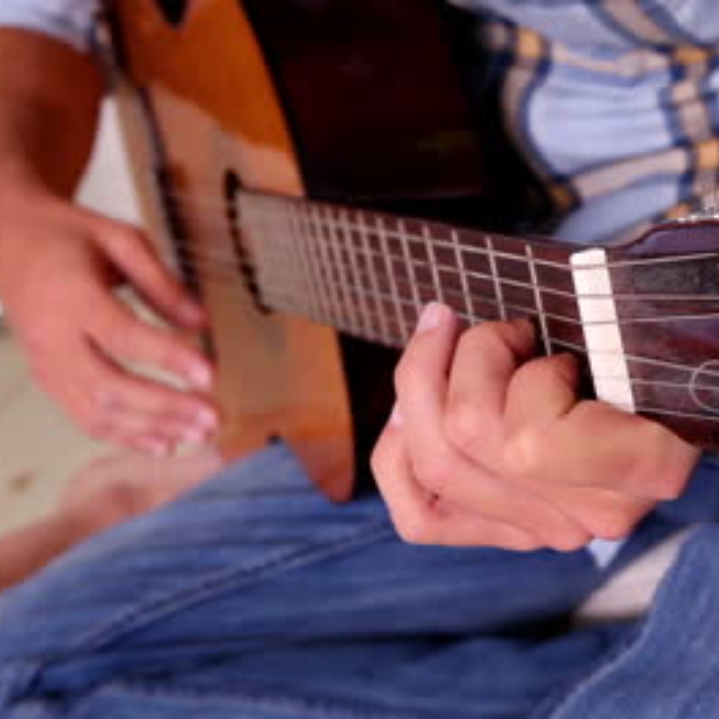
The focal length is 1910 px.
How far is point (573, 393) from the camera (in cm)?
70.2
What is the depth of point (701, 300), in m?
0.650
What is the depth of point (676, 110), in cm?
94.1
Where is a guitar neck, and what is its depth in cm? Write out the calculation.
Pixel: (398, 270)
Edge pixels: (241, 246), (576, 300)
Span in pixels = sqrt((576 - 241)**2 + (300 - 246)**2) = 339 px
True span ~ 15.4 cm
Distance from the camera = focal length * true span / span in pixels = 1910 * 15.4 / 339 = 86.8 cm
